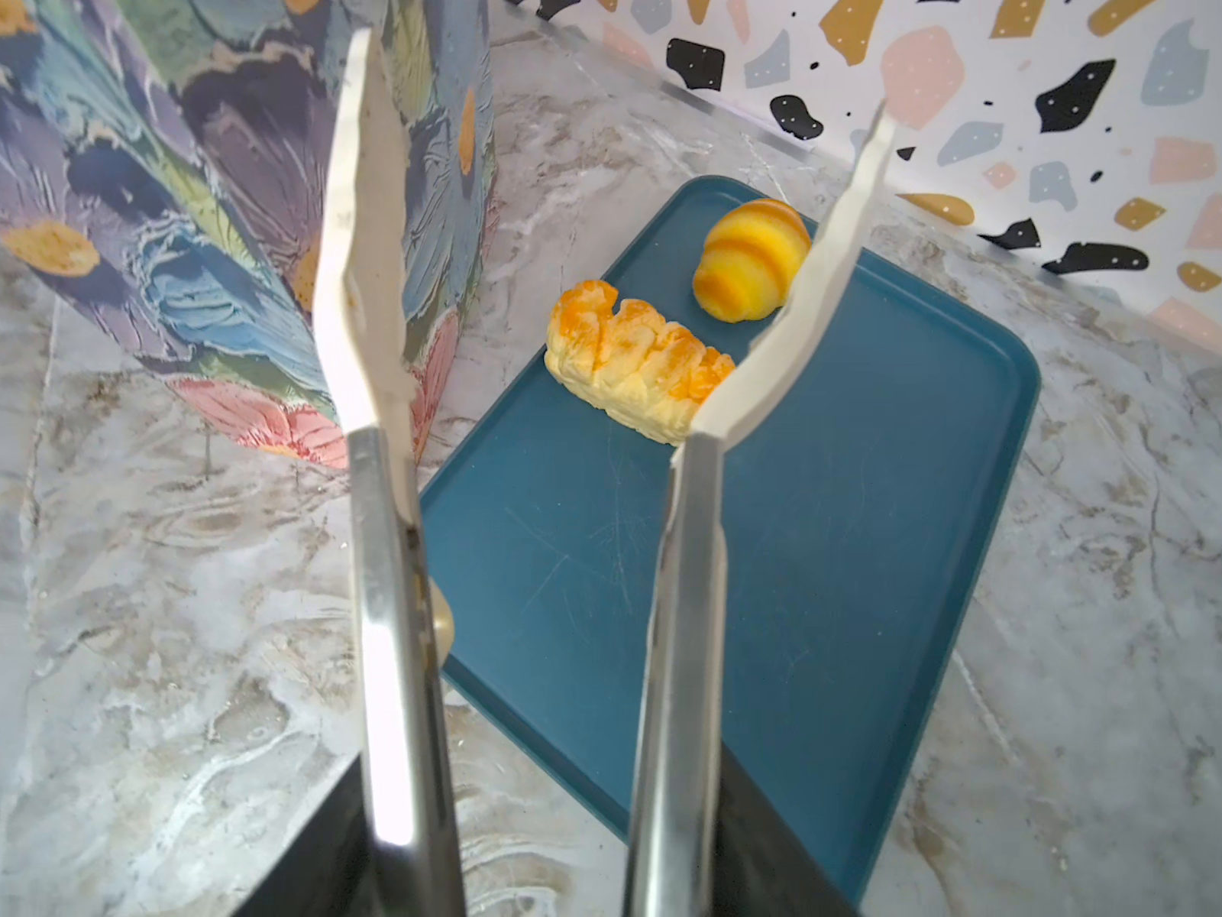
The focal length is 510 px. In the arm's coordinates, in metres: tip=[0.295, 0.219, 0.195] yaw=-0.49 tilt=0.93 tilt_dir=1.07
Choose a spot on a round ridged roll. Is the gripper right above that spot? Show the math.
Round ridged roll: pixel (756, 246)
Going straight down, the gripper lands at: (532, 735)
Error right in the picture ≈ 0.139 m
Error up in the picture ≈ 0.254 m
Picture right, in the arm's axes = (cos(yaw), sin(yaw)) = (cos(-0.49), sin(-0.49)) = (0.882, -0.471)
Picture up, in the arm's axes = (-sin(yaw), cos(yaw)) = (0.471, 0.882)
Move = error right × picture right + error up × picture up = 0.139 × (0.882, -0.471) + 0.254 × (0.471, 0.882) = (0.242, 0.159) m
Target = tip + move = (0.295, 0.219) + (0.242, 0.159) = (0.537, 0.378) m
Distance to move = √(0.242² + 0.159²) = 0.290 m
Lined up (within 0.02 m)? 0.290 ≥ 0.02, so no
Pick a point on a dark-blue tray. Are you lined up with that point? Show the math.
Dark-blue tray: pixel (868, 479)
Going straight down, the gripper lands at: (532, 735)
Error right in the picture ≈ 0.201 m
Error up in the picture ≈ 0.127 m
Picture right, in the arm's axes = (cos(yaw), sin(yaw)) = (cos(-0.49), sin(-0.49)) = (0.882, -0.471)
Picture up, in the arm's axes = (-sin(yaw), cos(yaw)) = (0.471, 0.882)
Move = error right × picture right + error up × picture up = 0.201 × (0.882, -0.471) + 0.127 × (0.471, 0.882) = (0.237, 0.017) m
Target = tip + move = (0.295, 0.219) + (0.237, 0.017) = (0.532, 0.236) m
Distance to move = √(0.237² + 0.017²) = 0.238 m
Lined up (within 0.02 m)? 0.238 ≥ 0.02, so no
